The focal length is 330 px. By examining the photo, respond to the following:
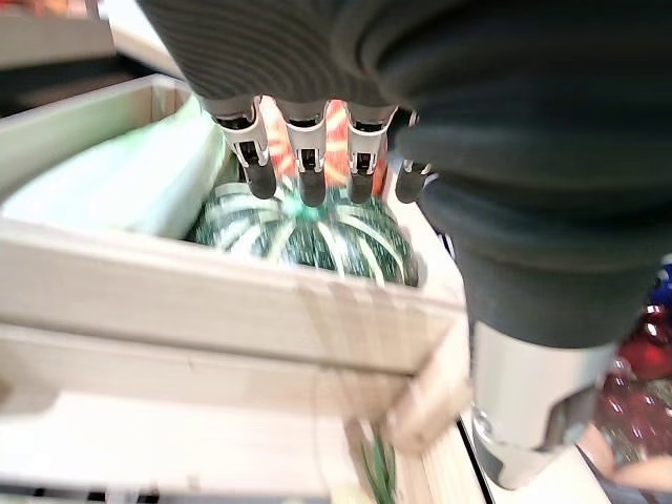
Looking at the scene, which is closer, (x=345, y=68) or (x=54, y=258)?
(x=345, y=68)

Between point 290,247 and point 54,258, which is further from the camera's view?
point 290,247

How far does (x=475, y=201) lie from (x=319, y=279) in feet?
0.610

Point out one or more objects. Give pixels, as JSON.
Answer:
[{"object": "green striped pumpkin", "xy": [306, 236]}]

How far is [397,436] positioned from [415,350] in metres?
0.085

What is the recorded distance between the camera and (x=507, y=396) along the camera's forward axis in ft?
0.257

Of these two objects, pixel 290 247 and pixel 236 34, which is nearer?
pixel 236 34

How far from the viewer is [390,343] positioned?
0.276m

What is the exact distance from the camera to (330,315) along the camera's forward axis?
25.5 cm

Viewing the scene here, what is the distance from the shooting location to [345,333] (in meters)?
0.267

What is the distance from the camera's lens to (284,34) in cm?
6.2

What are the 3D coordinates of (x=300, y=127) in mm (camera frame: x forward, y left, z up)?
(146, 19, 64)

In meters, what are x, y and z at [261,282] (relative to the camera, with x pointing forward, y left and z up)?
(0.232, 0.057, -0.008)

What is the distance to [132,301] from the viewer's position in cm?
23.8

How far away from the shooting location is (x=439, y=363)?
271 mm

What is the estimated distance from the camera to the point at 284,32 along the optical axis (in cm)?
6.1

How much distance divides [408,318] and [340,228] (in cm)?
11.0
